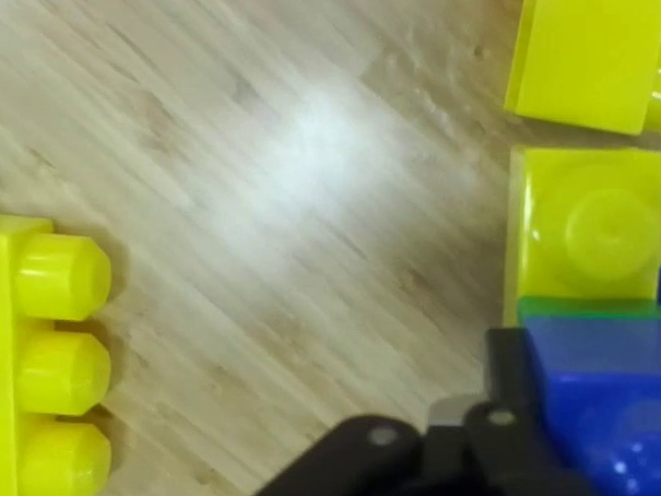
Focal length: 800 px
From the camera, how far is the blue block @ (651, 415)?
The blue block @ (651, 415) sits about 0.120 meters away.

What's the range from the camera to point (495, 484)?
Close to 0.098 meters.

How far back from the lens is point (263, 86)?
Maybe 0.263 meters.

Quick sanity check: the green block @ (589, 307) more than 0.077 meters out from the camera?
Yep.

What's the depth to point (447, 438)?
Estimated at 0.123 meters.

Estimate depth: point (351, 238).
Roughly 0.269 meters.

